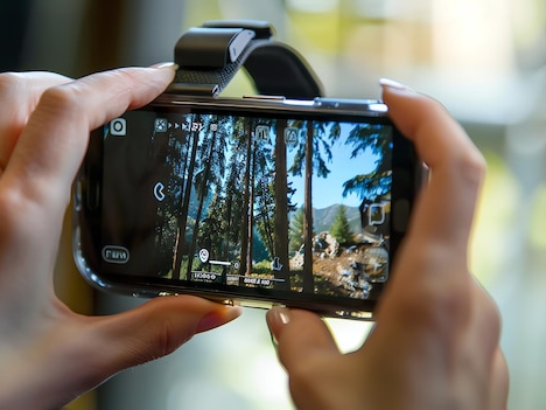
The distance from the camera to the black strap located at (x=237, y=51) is 48 cm.
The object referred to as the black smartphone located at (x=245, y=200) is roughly 14 cm long.
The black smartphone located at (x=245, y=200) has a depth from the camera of 46 cm.
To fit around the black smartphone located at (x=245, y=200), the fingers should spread 9 cm.
